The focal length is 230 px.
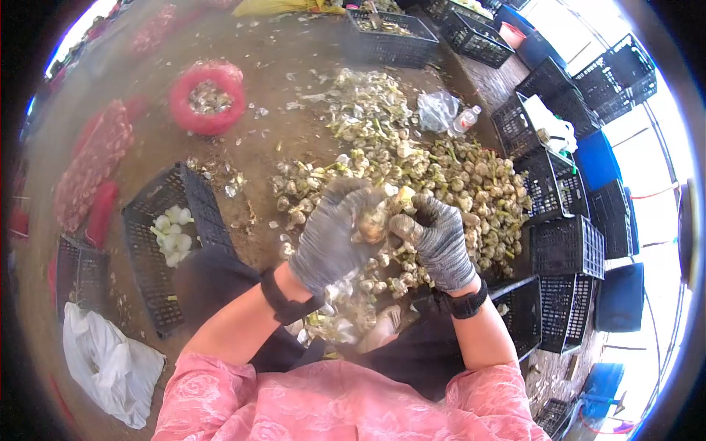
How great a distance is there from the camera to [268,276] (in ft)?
0.845

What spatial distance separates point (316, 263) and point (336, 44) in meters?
1.174

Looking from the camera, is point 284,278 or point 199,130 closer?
point 284,278

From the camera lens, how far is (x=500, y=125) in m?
0.804

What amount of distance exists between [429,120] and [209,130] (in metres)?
0.904

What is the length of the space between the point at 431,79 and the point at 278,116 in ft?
2.603

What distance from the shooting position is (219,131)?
704 mm

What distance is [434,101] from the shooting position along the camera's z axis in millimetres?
848

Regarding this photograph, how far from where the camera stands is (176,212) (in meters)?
0.567

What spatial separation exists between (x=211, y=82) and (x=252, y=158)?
1.377 ft

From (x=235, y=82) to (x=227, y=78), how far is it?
4.6 cm

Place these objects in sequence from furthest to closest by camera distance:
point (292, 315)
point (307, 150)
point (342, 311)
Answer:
point (307, 150) > point (342, 311) > point (292, 315)

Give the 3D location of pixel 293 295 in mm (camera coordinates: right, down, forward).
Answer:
(-65, 71, 243)

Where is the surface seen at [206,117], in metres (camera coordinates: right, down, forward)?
(-0.550, -0.439, 0.649)

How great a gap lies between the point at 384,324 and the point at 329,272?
483 mm

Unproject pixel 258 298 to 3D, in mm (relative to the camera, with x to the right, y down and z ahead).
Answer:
(-109, 77, 240)

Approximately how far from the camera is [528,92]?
776 mm

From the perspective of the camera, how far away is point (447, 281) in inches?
9.53

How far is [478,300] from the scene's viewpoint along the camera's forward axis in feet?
0.785

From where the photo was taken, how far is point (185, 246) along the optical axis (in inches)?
22.06

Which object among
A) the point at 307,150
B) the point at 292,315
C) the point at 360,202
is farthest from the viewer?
the point at 307,150

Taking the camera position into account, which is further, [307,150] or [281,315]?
[307,150]

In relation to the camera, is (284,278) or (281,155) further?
(281,155)
